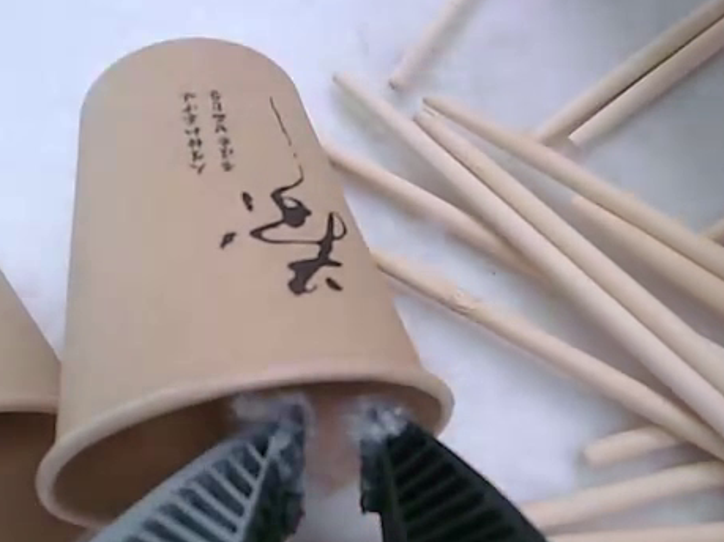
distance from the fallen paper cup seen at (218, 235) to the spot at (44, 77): 12 cm
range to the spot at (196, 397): 9 cm
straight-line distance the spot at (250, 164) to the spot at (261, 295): 3 cm
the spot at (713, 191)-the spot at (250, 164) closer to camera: the spot at (250, 164)
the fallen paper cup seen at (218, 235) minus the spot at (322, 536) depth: -4 cm
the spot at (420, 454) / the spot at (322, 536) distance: 5 cm
